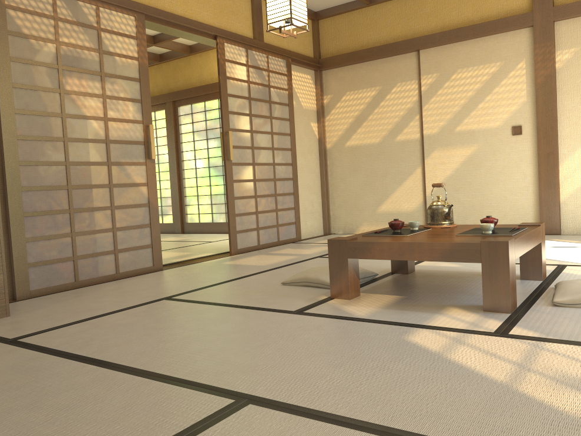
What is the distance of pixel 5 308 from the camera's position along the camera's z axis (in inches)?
121

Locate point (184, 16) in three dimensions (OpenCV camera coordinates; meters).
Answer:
(-1.04, -1.98, 5.08)

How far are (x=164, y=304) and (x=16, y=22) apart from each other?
7.46 feet

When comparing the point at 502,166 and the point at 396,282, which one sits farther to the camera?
the point at 502,166

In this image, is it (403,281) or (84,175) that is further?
(84,175)

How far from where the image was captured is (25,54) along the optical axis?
368cm

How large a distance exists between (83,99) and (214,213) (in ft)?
14.7

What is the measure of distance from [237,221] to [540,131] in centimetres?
334

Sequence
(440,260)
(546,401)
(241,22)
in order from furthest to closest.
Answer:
1. (241,22)
2. (440,260)
3. (546,401)

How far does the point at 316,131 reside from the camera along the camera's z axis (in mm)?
7070

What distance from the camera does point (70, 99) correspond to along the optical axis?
13.0ft

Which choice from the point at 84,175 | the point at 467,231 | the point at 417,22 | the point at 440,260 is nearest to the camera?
the point at 440,260

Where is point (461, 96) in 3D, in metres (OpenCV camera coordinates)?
(1.98, -1.41, 6.04)

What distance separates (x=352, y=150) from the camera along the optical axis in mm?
6929

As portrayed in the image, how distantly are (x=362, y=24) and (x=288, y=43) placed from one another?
999 millimetres

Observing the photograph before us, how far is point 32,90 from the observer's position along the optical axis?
372 centimetres

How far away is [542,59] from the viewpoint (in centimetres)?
546

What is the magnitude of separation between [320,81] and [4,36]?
425 centimetres

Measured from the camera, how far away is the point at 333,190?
281 inches

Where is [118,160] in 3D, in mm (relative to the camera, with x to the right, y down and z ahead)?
(-1429, -481, 4314)

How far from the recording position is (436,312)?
2598mm

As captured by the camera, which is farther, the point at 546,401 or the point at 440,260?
the point at 440,260

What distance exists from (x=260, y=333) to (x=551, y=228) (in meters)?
4.30
